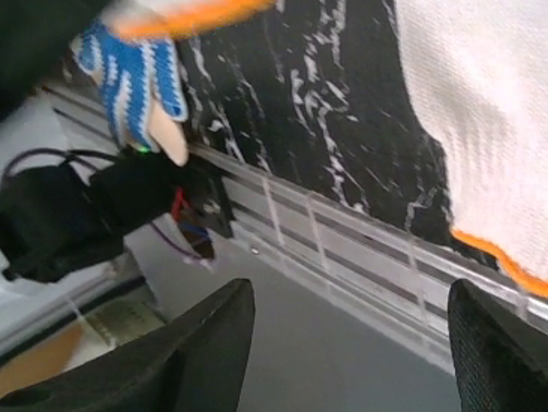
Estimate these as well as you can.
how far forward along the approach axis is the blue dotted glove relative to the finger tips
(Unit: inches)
11.7 in
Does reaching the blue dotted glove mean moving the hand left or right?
left
